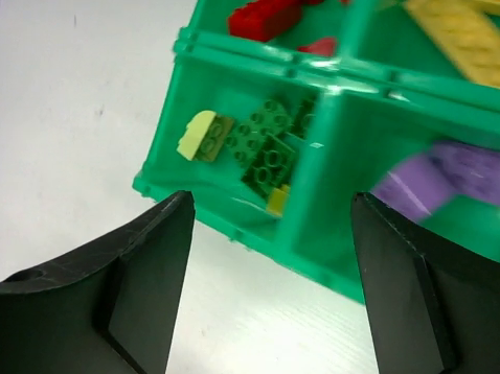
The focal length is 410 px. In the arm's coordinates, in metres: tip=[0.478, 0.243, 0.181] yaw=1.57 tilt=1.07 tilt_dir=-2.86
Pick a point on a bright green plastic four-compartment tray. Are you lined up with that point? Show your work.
Bright green plastic four-compartment tray: pixel (393, 97)
Where the gripper would land, going straight down: (384, 201)
Offset right in the picture ≈ 0.027 m
Offset up in the picture ≈ 0.057 m
Picture right, in the arm's axes = (cos(yaw), sin(yaw)) = (cos(1.57), sin(1.57)) = (0.001, 1.000)
Picture up, in the arm's axes = (-sin(yaw), cos(yaw)) = (-1.000, 0.001)
Move = offset right × picture right + offset up × picture up = 0.027 × (0.001, 1.000) + 0.057 × (-1.000, 0.001) = (-0.057, 0.027) m
Goal = tip + move = (0.478, 0.243) + (-0.057, 0.027) = (0.421, 0.270) m
Length of the move = √((-0.057)² + 0.027²) = 0.063 m
Lined up (within 0.02 m)? 0.063 ≥ 0.02, so no
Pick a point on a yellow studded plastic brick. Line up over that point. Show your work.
Yellow studded plastic brick: pixel (463, 33)
Where the gripper would land, going straight down: (384, 201)
Offset right in the picture ≈ 0.063 m
Offset up in the picture ≈ 0.111 m
Picture right, in the arm's axes = (cos(yaw), sin(yaw)) = (cos(1.57), sin(1.57)) = (0.001, 1.000)
Picture up, in the arm's axes = (-sin(yaw), cos(yaw)) = (-1.000, 0.001)
Move = offset right × picture right + offset up × picture up = 0.063 × (0.001, 1.000) + 0.111 × (-1.000, 0.001) = (-0.111, 0.063) m
Goal = tip + move = (0.478, 0.243) + (-0.111, 0.063) = (0.367, 0.306) m
Length of the move = √((-0.111)² + 0.063²) = 0.128 m
Already lined up (within 0.02 m)? 0.128 ≥ 0.02, so no
